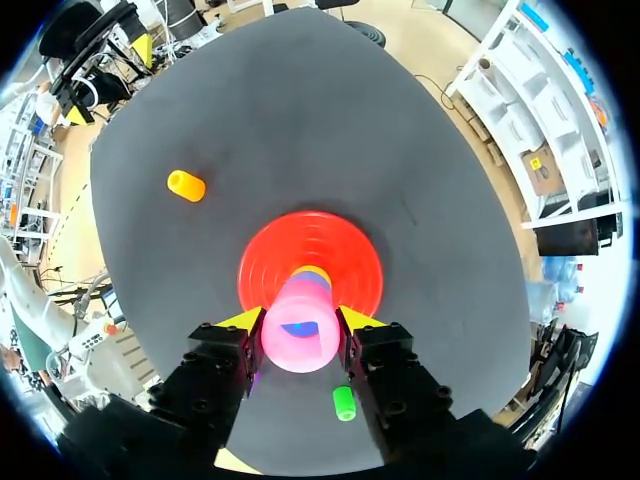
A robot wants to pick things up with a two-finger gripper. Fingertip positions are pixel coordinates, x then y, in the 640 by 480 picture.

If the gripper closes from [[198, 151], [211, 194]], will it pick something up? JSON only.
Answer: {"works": false, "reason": "misses"}

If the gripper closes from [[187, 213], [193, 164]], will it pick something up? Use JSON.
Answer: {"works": true}

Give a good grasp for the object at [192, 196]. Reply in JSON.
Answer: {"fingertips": [[181, 204], [197, 170]]}

